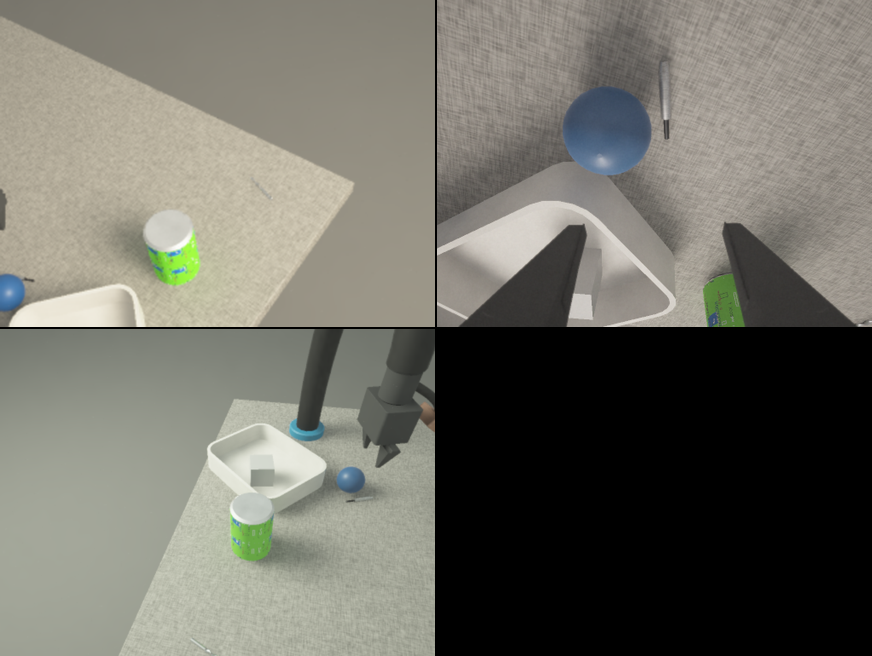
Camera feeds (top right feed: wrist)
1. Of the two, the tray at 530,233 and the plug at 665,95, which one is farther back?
the tray
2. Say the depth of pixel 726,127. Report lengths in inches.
7.8 in
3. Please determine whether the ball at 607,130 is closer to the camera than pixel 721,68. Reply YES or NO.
YES
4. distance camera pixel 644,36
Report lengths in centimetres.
16.3 cm
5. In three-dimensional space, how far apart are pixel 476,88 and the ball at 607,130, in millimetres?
116 mm
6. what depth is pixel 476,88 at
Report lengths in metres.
0.186 m
